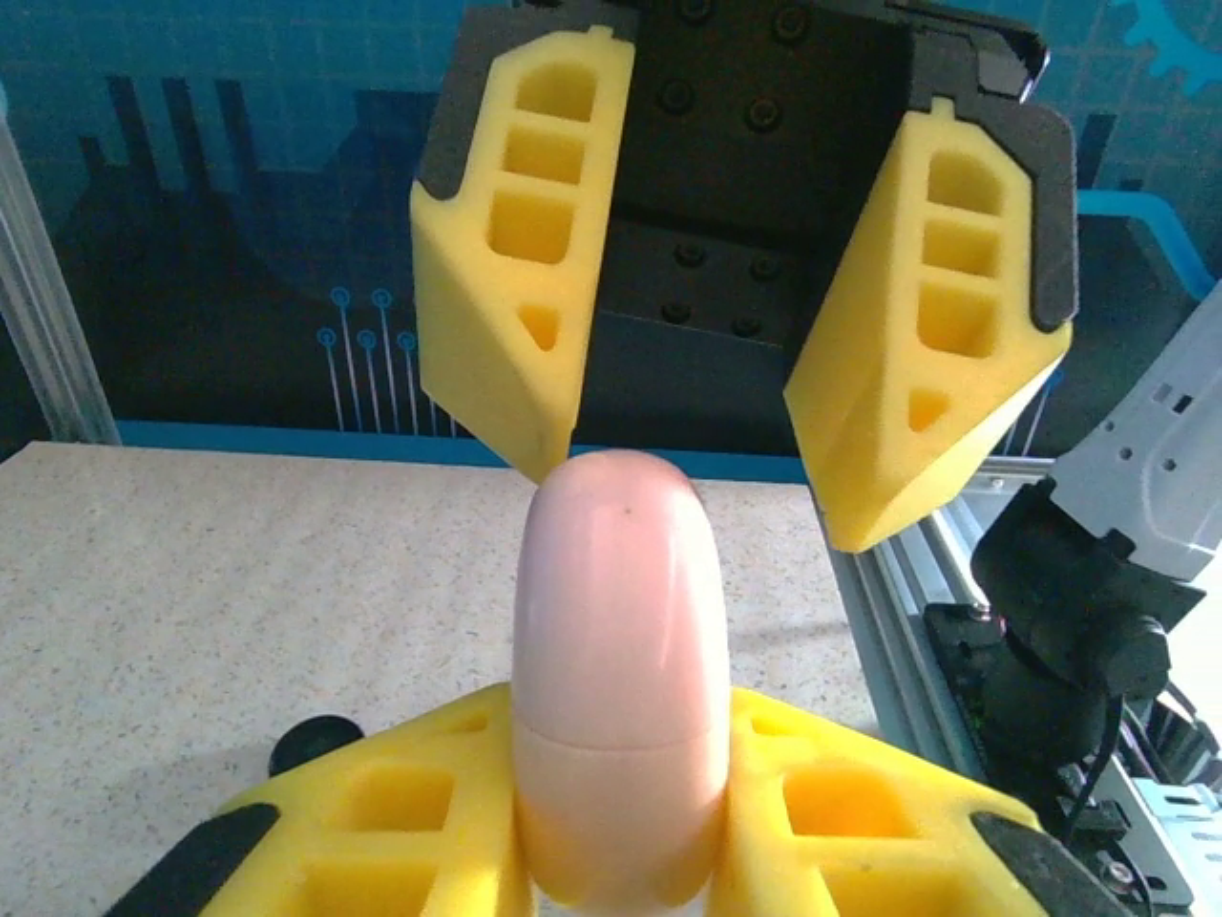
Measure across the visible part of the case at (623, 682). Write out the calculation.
Physical span: about 1.9 cm
Opposite edges: (510, 682), (730, 682)
Apparent span = 730 - 510 = 220 px
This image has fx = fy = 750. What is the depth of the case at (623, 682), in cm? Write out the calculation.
Depth = focal length * physical span / apparent span = 750 * 1.9 / 220 = 6.5 cm
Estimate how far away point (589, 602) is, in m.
0.063
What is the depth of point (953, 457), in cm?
9.2
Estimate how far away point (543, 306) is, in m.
0.090
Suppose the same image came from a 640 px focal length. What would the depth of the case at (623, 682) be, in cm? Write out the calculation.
Depth = focal length * physical span / apparent span = 640 * 1.9 / 220 = 5.5 cm
